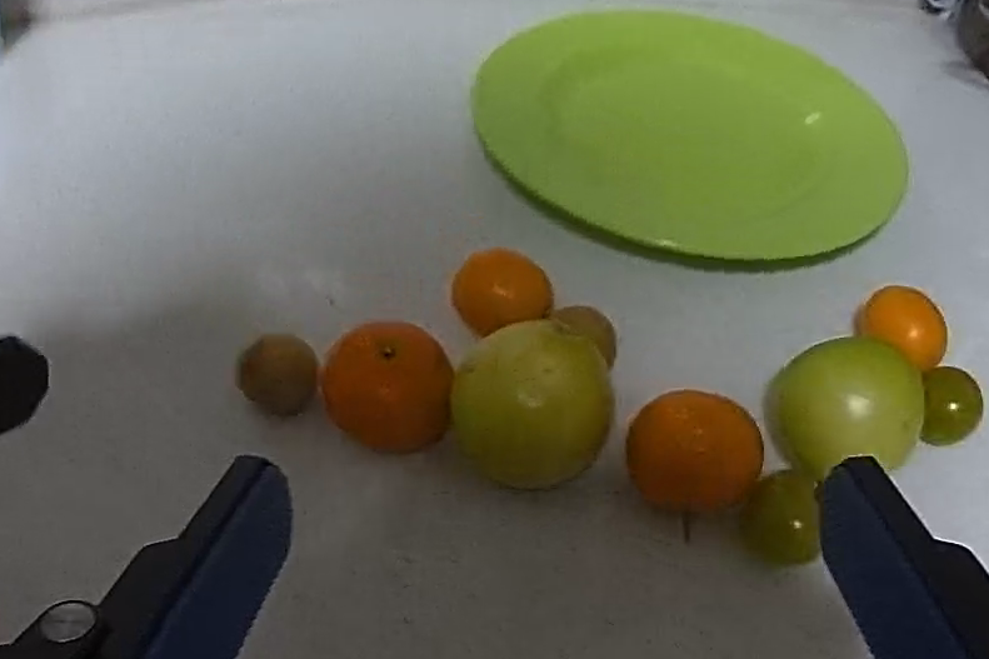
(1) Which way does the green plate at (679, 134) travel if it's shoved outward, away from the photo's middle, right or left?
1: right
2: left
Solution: 1
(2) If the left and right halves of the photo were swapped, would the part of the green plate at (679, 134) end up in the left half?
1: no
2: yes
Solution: 2
